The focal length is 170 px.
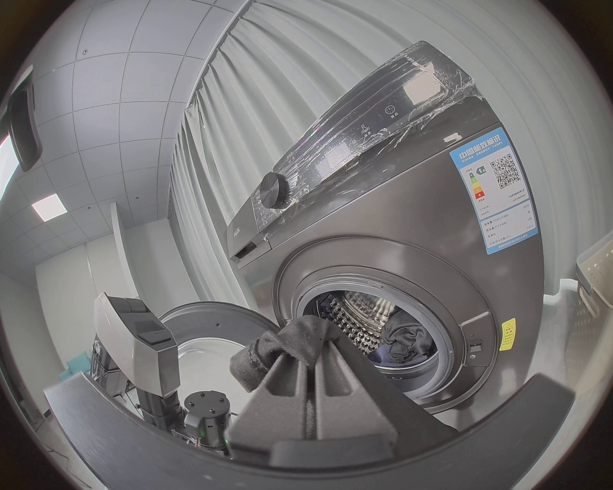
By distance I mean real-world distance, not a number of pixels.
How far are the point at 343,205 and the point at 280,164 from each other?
13.2cm

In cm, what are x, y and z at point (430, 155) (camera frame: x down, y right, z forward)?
(-8.8, 12.2, 12.7)

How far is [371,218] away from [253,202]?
240mm

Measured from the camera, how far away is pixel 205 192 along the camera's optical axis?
154.4 centimetres

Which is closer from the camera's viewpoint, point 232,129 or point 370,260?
point 370,260

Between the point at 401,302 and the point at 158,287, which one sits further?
the point at 158,287

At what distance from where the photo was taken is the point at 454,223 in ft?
0.438

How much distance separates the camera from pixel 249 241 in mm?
357

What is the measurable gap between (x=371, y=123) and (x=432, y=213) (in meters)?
0.116

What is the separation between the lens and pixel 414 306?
0.621 feet

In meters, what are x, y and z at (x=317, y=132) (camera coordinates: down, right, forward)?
(-0.151, 0.015, 0.196)

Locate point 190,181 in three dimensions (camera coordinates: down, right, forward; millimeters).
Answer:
(-804, -1489, 1769)

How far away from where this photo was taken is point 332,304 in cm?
64.1

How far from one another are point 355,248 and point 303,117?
88.6cm

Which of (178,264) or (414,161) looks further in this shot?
(178,264)

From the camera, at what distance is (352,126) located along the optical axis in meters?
0.162

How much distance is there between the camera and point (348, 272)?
24.9cm

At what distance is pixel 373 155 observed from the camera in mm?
159

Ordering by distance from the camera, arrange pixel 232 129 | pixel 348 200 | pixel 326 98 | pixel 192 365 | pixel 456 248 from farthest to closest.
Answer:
1. pixel 232 129
2. pixel 326 98
3. pixel 192 365
4. pixel 348 200
5. pixel 456 248

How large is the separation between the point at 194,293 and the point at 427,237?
4269mm

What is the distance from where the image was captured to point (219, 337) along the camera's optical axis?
1.113 ft

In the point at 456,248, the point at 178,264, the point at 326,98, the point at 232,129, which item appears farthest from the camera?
the point at 178,264

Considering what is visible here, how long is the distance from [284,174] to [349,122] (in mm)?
125
